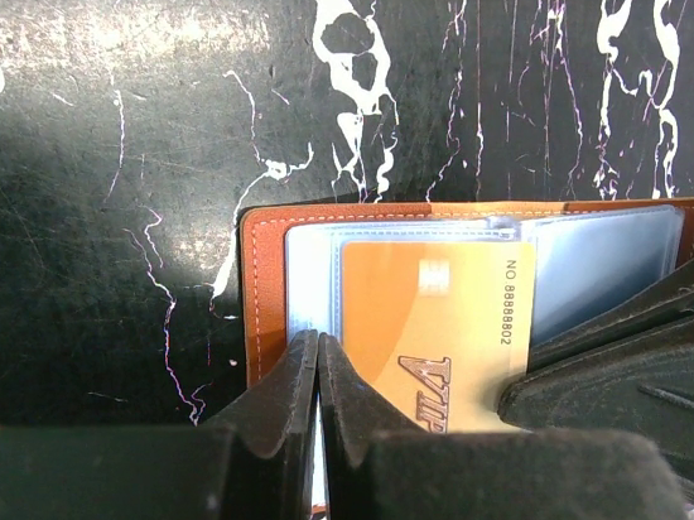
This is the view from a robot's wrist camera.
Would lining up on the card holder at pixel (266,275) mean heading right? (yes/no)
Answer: no
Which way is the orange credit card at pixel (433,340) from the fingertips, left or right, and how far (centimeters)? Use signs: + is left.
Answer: -3.5
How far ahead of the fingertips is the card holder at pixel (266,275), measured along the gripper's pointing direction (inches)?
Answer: 0.4
